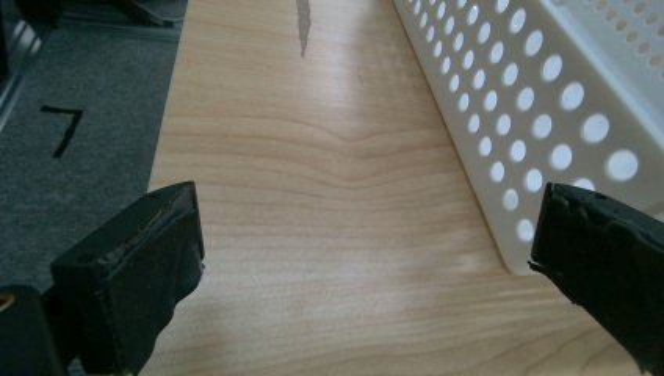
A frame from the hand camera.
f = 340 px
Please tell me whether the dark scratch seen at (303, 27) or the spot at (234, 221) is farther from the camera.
the dark scratch seen at (303, 27)
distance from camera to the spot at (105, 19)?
110.7 centimeters
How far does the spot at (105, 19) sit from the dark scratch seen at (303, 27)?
122.8 centimeters
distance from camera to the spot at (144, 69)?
103.1 centimeters
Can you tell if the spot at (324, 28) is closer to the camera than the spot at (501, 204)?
no
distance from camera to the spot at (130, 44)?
107.2 centimeters
